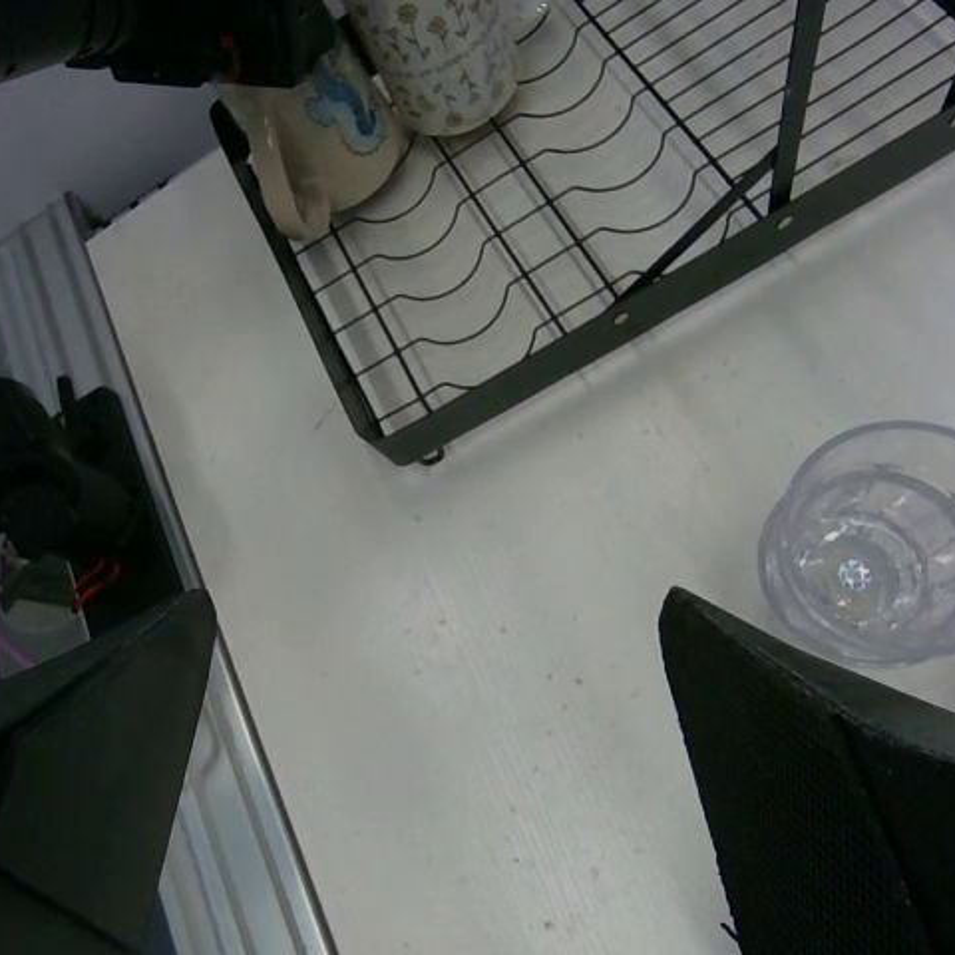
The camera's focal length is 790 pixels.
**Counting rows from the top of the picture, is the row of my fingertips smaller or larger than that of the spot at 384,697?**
smaller

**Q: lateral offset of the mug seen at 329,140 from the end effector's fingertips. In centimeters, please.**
left 6.5 centimeters

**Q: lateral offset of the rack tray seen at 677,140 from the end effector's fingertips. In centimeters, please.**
right 14.5 centimeters

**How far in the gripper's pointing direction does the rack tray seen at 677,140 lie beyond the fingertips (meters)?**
roughly 0.383 meters

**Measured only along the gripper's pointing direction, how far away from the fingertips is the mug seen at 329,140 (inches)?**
roughly 14.7 inches

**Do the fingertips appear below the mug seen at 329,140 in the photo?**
yes

